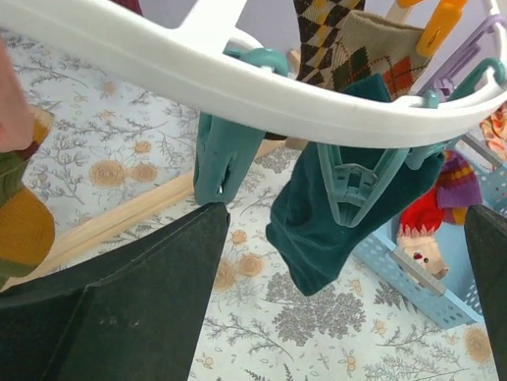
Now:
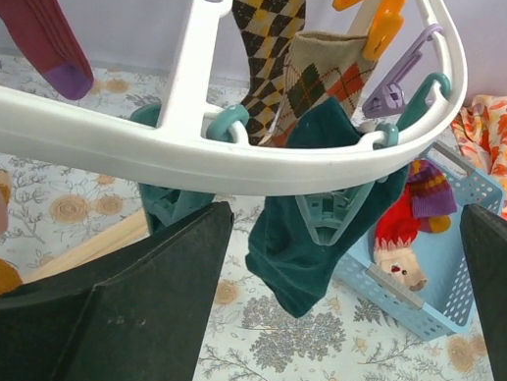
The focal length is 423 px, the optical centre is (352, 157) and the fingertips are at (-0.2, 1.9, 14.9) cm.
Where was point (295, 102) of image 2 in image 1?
[339, 83]
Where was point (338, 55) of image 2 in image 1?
[391, 43]
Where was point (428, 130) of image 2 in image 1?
[474, 104]
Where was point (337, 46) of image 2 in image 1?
[391, 33]
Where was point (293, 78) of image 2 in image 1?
[342, 57]
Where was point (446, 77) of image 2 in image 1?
[502, 64]
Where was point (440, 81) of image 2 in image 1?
[495, 67]
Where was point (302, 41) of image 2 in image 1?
[356, 19]
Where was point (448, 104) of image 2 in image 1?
[499, 89]
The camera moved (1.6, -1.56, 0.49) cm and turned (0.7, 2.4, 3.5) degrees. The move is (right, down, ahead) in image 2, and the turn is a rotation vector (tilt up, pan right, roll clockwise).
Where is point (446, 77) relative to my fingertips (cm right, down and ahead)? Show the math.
In image 1: (502, 64)
Lens distortion: small
Without the rotation = (502, 64) rotated by (-0.7, -2.4, -3.5) degrees = (476, 62)
Shift in x = 476 − 446 = 30 px
Pixels from centre = 476 − 352 = 124 px
Depth = (focal length × move right − pixels from centre × move ahead) ÷ shift = (423 × 1.6 − 124 × 0.49) ÷ 30 = (676.8 − 60.76) ÷ 30 = 616.04 ÷ 30 = 20.5 cm
Right of the camera = (x − centre x) × depth ÷ focal length = (446 − 352) × 20.5 ÷ 423 = 4.6 cm
Down from the camera = (y − centre y) × depth ÷ focal length = (77 − 157) × 20.5 ÷ 423 = -3.9 cm
Offset = (right, down, depth) − fingertips = (4.6, -3.9, 20.5) − (-0.2, 1.9, 14.9) = (4.8, -5.8, 5.6) cm
Between the fingers? no
